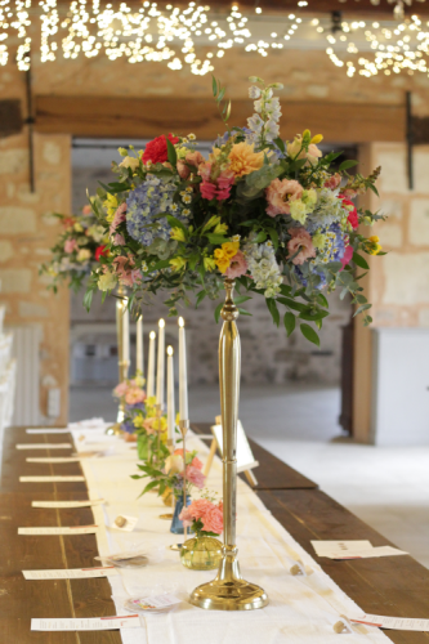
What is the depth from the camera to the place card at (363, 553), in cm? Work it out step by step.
Edge pixels: (328, 556), (404, 551)
Physical span parallel to the image plane ≈ 18.7 cm
Span in the image = √((404 − 328)² + (556 − 551)²) = 76 px
Focal length ≈ 1530 px
Distance from the camera = focal length × physical span / span in the image = 1530 × 18.7 / 76 = 376.5 cm
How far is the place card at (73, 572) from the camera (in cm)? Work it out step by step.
Edge pixels: (22, 574), (114, 569)
Physical span parallel to the image plane ≈ 21.5 cm
Span in the image = √((114 − 22)² + (574 − 569)²) = 92 px
Distance from the camera = focal length × physical span / span in the image = 1530 × 21.5 / 92 = 357.6 cm
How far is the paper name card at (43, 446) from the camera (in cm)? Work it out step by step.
Edge pixels: (15, 447), (72, 445)
Physical span parallel to the image plane ≈ 19.2 cm
Span in the image = √((72 − 15)² + (447 − 445)²) = 57 px
Distance from the camera = focal length × physical span / span in the image = 1530 × 19.2 / 57 = 515.4 cm
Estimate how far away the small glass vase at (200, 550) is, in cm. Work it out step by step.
Edge pixels: (180, 552), (221, 552)
Physical span parallel to the image plane ≈ 9.9 cm
Span in the image = 221 − 180 = 41 px
Distance from the camera = focal length × physical span / span in the image = 1530 × 9.9 / 41 = 369.4 cm
